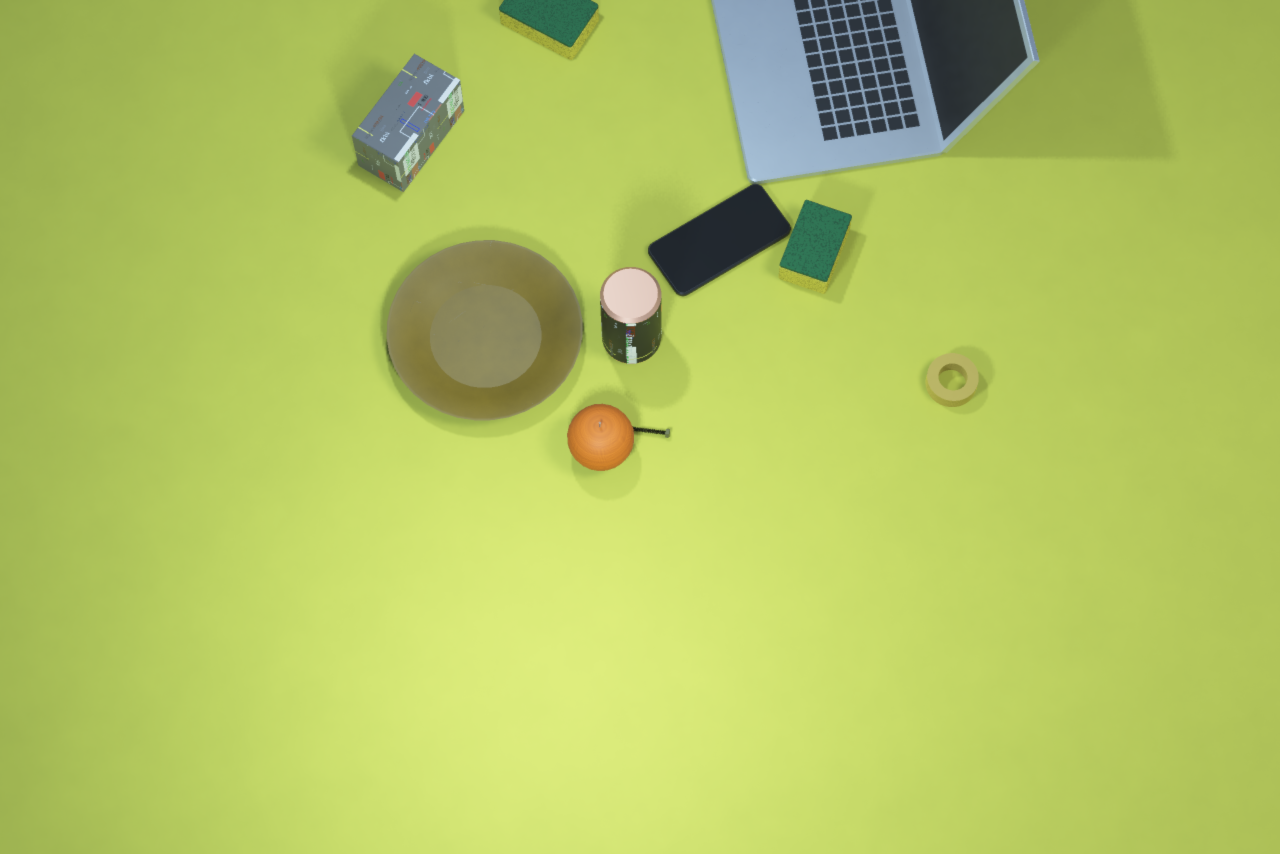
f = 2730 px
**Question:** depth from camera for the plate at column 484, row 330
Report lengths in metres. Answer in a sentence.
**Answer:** The distance from the camera to the plate at column 484, row 330 is 3.04 m.

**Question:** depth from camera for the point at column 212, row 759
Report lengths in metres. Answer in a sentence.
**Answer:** The distance from the camera to the point at column 212, row 759 is 2.87 m.

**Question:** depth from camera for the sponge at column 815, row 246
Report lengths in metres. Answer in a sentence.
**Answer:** The distance from the camera to the sponge at column 815, row 246 is 3.03 m.

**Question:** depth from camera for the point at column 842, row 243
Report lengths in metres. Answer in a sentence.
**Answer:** The distance from the camera to the point at column 842, row 243 is 3.04 m.

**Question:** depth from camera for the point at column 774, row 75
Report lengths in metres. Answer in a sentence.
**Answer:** The distance from the camera to the point at column 774, row 75 is 3.14 m.

